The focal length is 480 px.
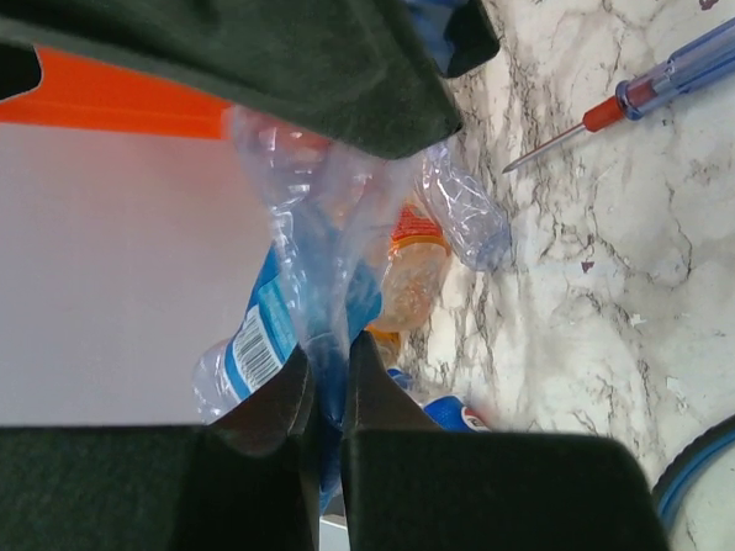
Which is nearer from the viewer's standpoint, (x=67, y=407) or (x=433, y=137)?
(x=433, y=137)

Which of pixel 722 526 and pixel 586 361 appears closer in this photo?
pixel 722 526

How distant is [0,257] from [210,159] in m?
0.293

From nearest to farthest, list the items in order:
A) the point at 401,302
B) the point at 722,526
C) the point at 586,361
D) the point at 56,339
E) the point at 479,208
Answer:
the point at 722,526, the point at 586,361, the point at 479,208, the point at 401,302, the point at 56,339

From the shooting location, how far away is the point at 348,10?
0.060 m

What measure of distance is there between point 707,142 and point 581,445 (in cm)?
28.3

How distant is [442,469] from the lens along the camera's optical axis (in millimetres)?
32

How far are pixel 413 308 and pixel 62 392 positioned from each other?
491mm

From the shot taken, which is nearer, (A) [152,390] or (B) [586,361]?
(B) [586,361]

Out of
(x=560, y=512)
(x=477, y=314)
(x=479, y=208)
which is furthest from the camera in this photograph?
(x=477, y=314)

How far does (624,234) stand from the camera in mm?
290

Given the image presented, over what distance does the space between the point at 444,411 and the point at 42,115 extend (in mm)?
436

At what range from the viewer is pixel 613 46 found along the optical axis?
0.296 metres

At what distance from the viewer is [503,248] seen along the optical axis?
36.8 centimetres

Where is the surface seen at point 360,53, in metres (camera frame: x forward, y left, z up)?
(0.064, 0.001, 0.029)

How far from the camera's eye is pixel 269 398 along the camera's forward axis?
9.2 centimetres

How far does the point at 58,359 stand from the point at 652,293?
666mm

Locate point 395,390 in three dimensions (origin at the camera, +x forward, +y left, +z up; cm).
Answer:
(9.7, -0.6, -2.3)

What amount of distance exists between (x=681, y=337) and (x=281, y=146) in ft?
0.846

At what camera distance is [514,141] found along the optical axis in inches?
14.40

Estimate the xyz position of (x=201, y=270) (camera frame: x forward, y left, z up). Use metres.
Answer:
(0.705, 0.243, 0.007)

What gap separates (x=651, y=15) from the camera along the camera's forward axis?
276 millimetres

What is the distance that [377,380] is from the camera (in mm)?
102
